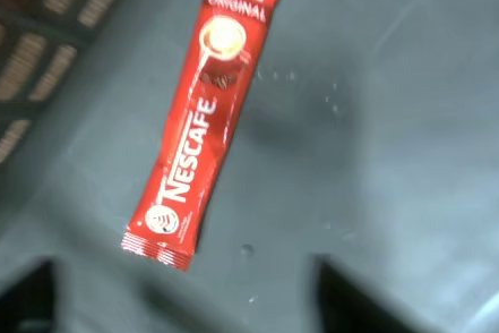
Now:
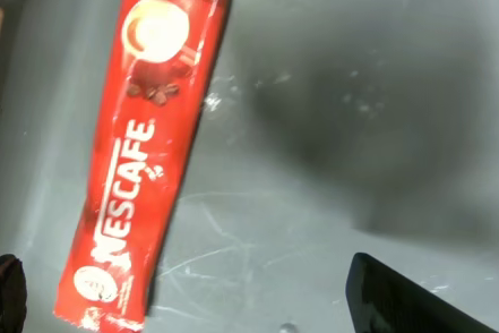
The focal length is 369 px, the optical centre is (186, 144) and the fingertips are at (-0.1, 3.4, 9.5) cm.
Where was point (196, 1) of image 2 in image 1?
[252, 21]
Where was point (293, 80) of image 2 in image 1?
[297, 80]
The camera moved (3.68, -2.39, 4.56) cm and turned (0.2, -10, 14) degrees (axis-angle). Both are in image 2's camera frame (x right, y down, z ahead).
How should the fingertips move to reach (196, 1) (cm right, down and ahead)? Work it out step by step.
Same point in image 1: (252, 21)
Lens distortion: small
Corrected for the turn = (252, 21) rotated by (-0.2, 10, -14) degrees = (287, -3)
Shift in x = 287 - 196 = 91 px
Pixels from centre = 287 - 186 = 101 px
Depth = (focal length * move right - pixels from centre * move ahead) / shift = (369 * 3.68 - 101 * 4.56) / 91 = (1357.92 - 460.56) / 91 = 897.36 / 91 = 9.9 cm
Right of the camera = (x - centre x) * depth / focal length = (196 - 186) * 9.9 / 369 = 0.3 cm
Down from the camera = (y - centre y) * depth / focal length = (1 - 144) * 9.9 / 369 = -3.8 cm
From the fingertips = (right, down, depth) - fingertips = (0.3, -3.8, 9.9) - (-0.1, 3.4, 9.5) = (0.4, -7.2, 0.4) cm
Between the fingers? no
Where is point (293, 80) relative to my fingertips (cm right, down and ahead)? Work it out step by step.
Same point in image 1: (297, 80)
Lens distortion: small
Corrected for the turn = (297, 80) rotated by (-0.2, 10, -14) degrees = (351, 42)
Shift in x = 351 - 293 = 58 px
Pixels from centre = 351 - 186 = 165 px
Depth = (focal length * move right - pixels from centre * move ahead) / shift = (369 * 3.68 - 165 * 4.56) / 58 = (1357.92 - 752.4) / 58 = 605.52 / 58 = 10.4 cm
Right of the camera = (x - centre x) * depth / focal length = (293 - 186) * 10.4 / 369 = 3.0 cm
Down from the camera = (y - centre y) * depth / focal length = (80 - 144) * 10.4 / 369 = -1.8 cm
From the fingertips = (right, down, depth) - fingertips = (3.0, -1.8, 10.4) - (-0.1, 3.4, 9.5) = (3.1, -5.2, 0.9) cm
Between the fingers? no
